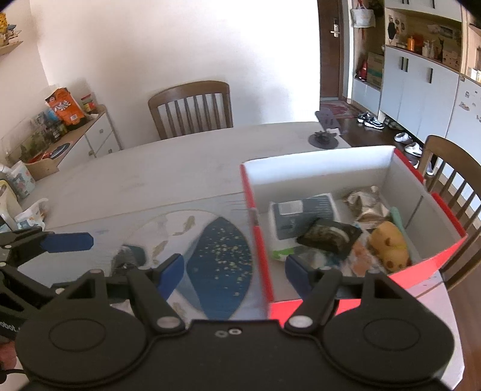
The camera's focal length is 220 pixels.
The real-world width of the dark wrapped snack is close to 40 mm.
The estimated depth of the red shoe box from the camera is 170 mm.
The estimated distance from the dark wrapped snack near (327, 235) to the crumpled foil wrapper near (365, 203) is 120 mm.
In this image, the depth of the yellow plush toy is roughly 247 mm.
